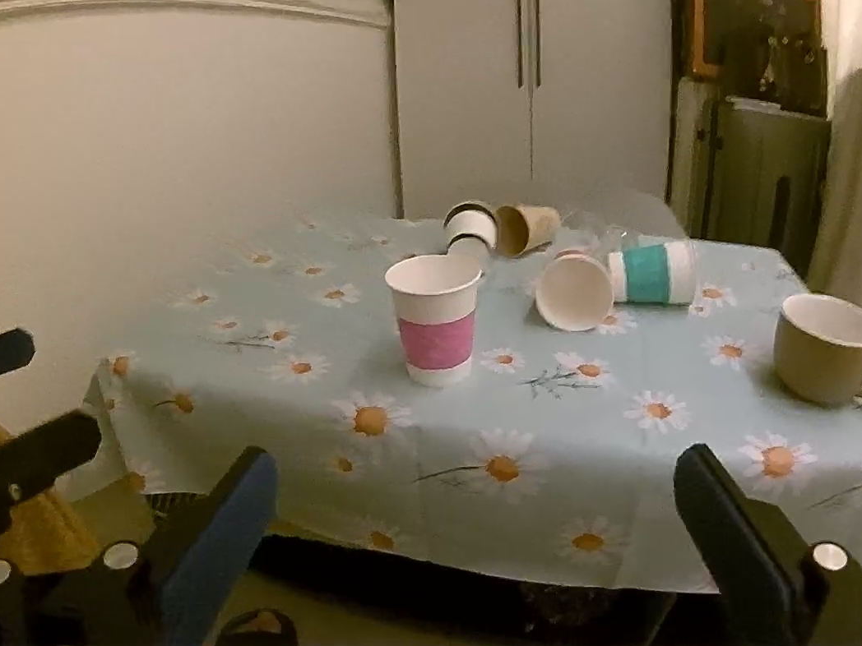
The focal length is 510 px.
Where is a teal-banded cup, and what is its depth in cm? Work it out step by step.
Location: (659, 271)
Opposite edges: (651, 245), (654, 303)
Size in the image = sqrt((654 - 651)^2 + (303 - 245)^2) = 58 px
Actual size ≈ 6.1 cm
Distance = focal length * actual size / size in the image = 510 * 6.1 / 58 = 53.6 cm
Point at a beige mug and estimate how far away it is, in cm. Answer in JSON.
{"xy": [828, 342], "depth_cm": 32.0}
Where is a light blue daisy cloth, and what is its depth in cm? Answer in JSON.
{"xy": [535, 468], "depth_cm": 34.4}
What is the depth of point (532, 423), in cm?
36.3
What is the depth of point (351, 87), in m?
1.511
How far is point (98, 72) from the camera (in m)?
0.612
